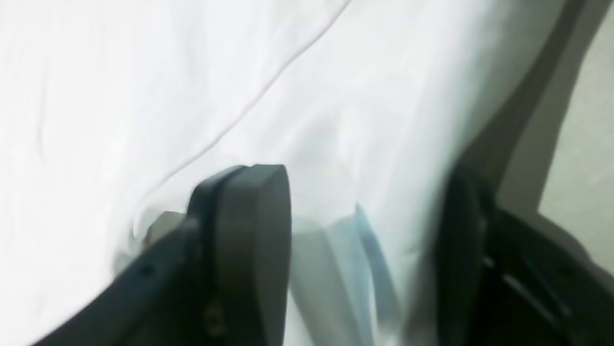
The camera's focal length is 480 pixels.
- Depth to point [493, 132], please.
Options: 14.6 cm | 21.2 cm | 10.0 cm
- 10.0 cm
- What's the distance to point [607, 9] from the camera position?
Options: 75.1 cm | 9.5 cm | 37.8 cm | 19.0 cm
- 9.5 cm
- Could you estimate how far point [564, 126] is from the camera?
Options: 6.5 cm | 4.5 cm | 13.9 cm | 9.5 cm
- 9.5 cm
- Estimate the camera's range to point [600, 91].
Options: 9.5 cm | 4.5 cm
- 9.5 cm
